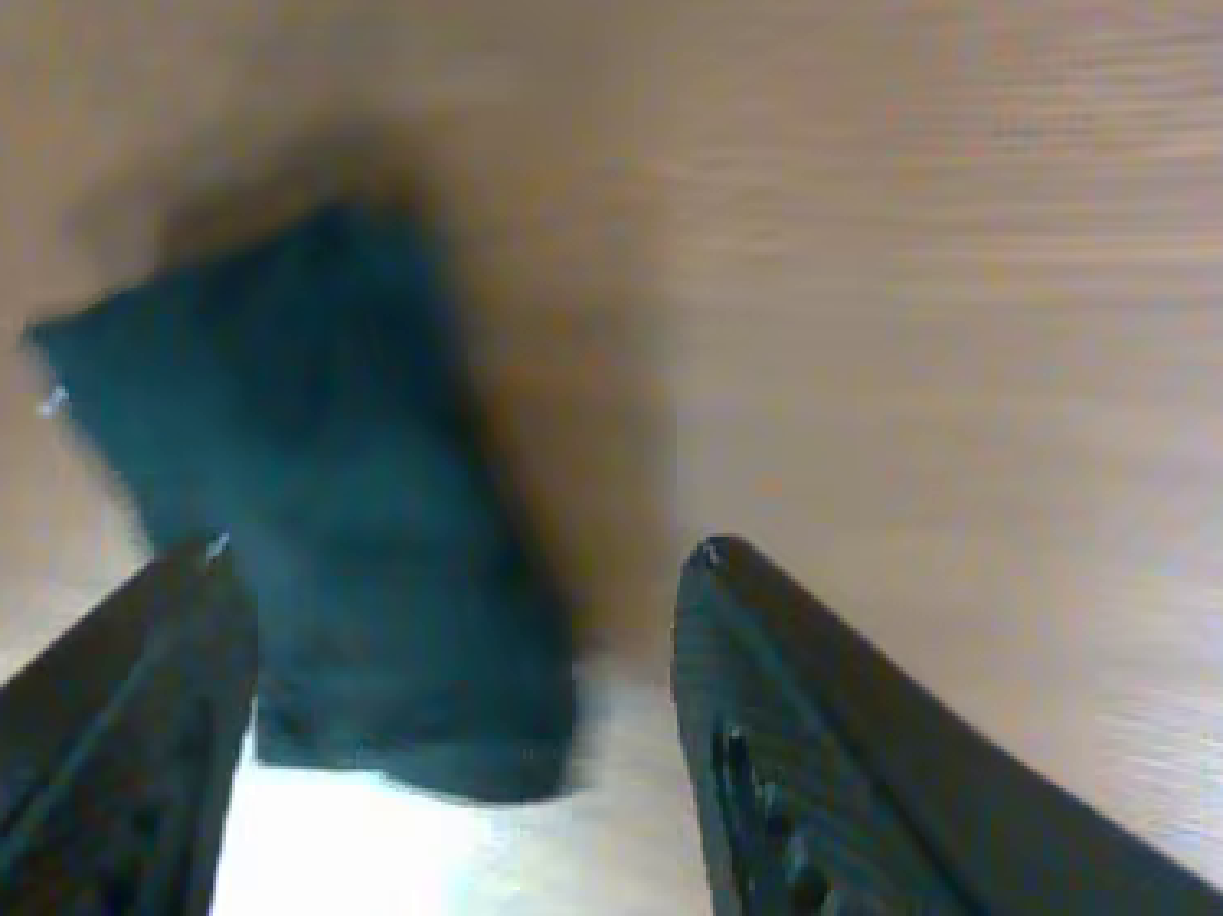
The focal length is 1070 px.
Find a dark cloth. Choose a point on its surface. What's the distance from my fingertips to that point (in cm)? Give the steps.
Where the fingertips would meet: at (456, 713), depth ~ 9.5 cm
Dark cloth: at (259, 377), depth ~ 29.0 cm
Ahead = object depth - fingertip depth = 29.0 - 9.5 = 19.5 cm
Right of the fingertips ~ -5.4 cm
Down from the fingertips ~ -2.0 cm
Distance = sqrt(ahead**2 + right**2 + down**2) = sqrt(19.5**2 + (-5.4)**2 + (-2.0)**2) = 20.3 cm
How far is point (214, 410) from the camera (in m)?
0.294
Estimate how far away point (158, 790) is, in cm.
8.3
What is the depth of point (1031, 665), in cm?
24.8
